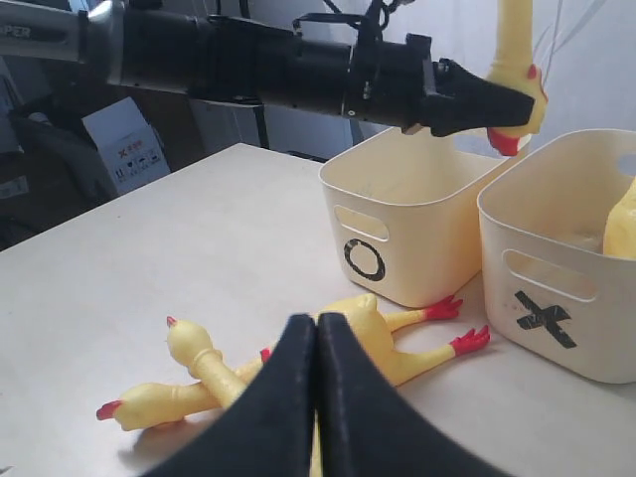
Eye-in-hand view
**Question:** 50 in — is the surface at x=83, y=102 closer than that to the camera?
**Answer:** No

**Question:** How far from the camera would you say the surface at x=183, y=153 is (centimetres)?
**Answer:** 210.2 cm

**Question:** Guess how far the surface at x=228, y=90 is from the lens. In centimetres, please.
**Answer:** 35.4 cm

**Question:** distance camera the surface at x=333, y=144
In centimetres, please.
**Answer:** 149.8 cm

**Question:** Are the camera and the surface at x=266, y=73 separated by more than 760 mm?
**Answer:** No

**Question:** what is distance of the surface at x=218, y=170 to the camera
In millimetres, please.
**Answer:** 1033 mm

